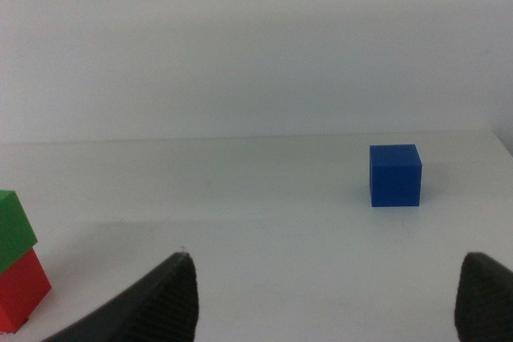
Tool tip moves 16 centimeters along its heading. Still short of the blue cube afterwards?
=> Yep.
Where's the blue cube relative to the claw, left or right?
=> right
